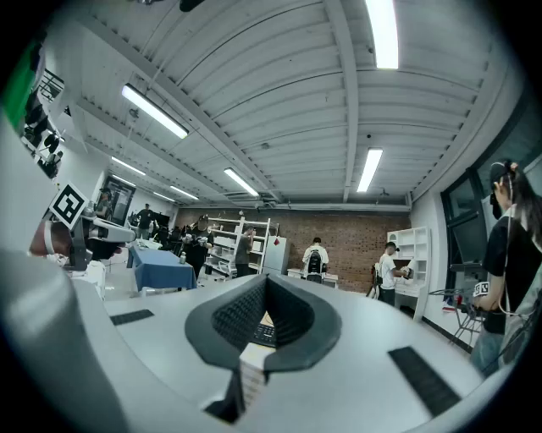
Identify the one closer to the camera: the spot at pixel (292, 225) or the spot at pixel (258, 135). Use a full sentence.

Weighing the spot at pixel (292, 225) against the spot at pixel (258, 135) for camera distance, the nearer is the spot at pixel (258, 135).

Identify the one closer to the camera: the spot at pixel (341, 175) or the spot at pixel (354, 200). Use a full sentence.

Weighing the spot at pixel (341, 175) against the spot at pixel (354, 200) for camera distance, the nearer is the spot at pixel (341, 175).

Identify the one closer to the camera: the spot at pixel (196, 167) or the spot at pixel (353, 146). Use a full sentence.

Weighing the spot at pixel (196, 167) against the spot at pixel (353, 146) for camera distance, the nearer is the spot at pixel (353, 146).

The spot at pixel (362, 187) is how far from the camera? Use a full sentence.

The spot at pixel (362, 187) has a depth from the camera of 2.10 m.

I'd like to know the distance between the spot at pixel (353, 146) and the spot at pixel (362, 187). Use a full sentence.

The spot at pixel (353, 146) and the spot at pixel (362, 187) are 0.96 m apart.

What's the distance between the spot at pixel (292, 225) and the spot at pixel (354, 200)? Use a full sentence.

A string stretched from the spot at pixel (292, 225) to the spot at pixel (354, 200) would measure 1.99 m.

